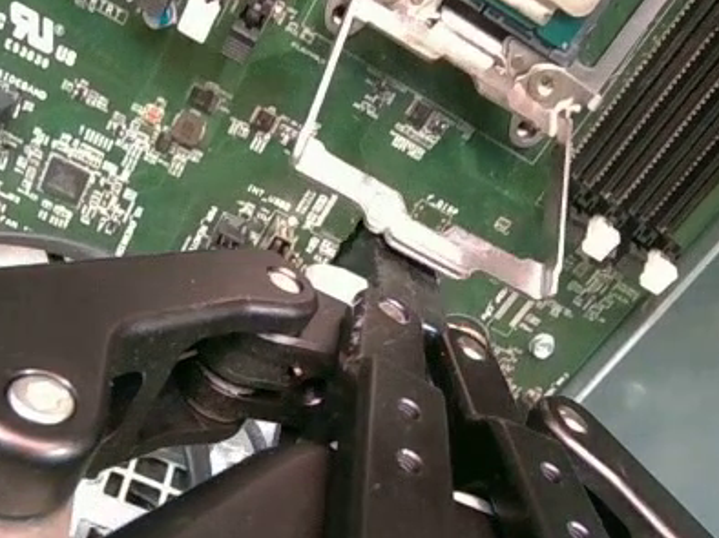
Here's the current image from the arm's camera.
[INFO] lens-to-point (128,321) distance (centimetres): 8.5
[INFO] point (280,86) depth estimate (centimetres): 18.6
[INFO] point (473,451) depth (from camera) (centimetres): 10.2
